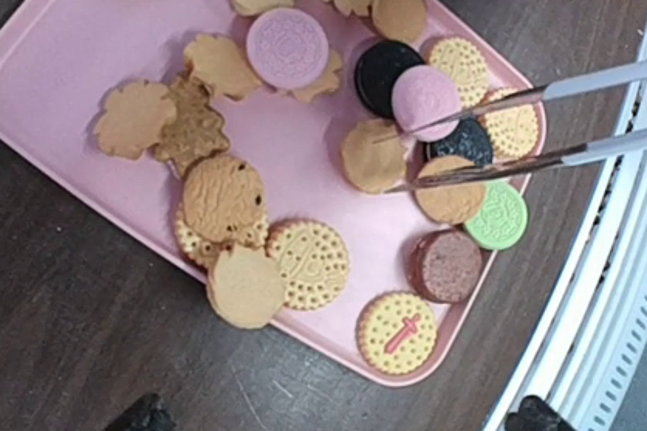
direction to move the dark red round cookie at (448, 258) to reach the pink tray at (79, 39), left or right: left
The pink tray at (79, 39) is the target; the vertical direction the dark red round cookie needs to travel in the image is up.
